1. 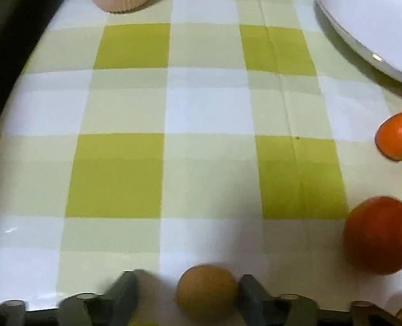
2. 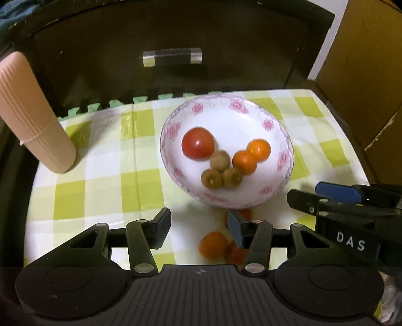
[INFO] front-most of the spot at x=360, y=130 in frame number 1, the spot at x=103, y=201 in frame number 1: The spot at x=103, y=201 in frame number 1.
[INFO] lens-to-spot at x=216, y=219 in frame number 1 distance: 179 mm.
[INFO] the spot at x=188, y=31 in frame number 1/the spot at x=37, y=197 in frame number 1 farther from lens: The spot at x=188, y=31 in frame number 1.
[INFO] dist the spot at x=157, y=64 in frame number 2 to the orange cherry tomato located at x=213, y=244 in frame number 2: 257 mm.
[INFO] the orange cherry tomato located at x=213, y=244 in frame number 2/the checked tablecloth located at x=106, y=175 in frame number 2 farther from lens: The checked tablecloth.
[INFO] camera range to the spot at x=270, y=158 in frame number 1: 200 mm.
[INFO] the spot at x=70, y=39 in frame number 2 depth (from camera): 178 mm.
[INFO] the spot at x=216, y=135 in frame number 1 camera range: 206 mm.
